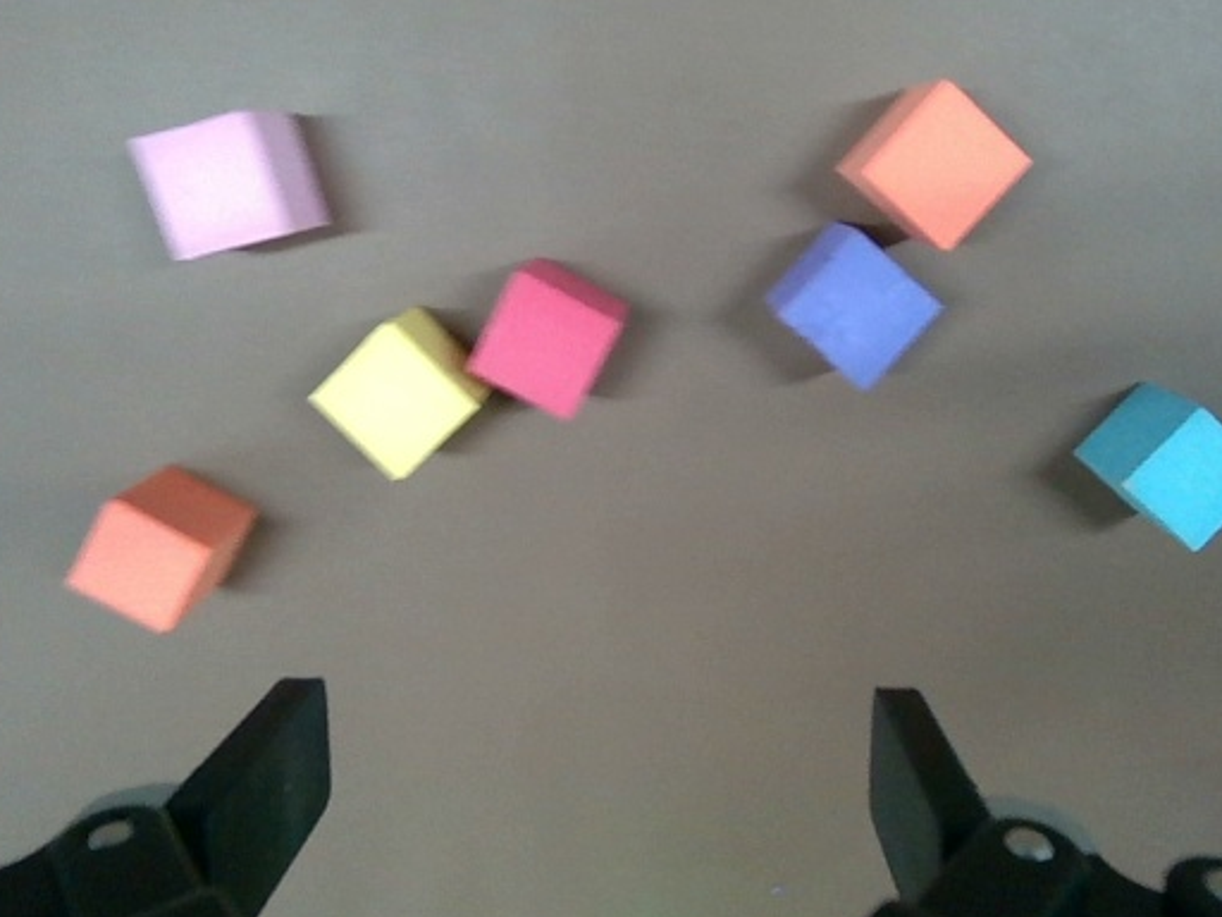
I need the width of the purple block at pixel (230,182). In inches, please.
about 3.2 in
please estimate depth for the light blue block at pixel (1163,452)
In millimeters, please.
about 493 mm
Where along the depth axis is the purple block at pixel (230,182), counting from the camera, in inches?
about 18.2 in
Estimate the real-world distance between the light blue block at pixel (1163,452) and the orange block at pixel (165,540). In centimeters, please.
about 54.3 cm
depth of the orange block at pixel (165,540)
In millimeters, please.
about 503 mm
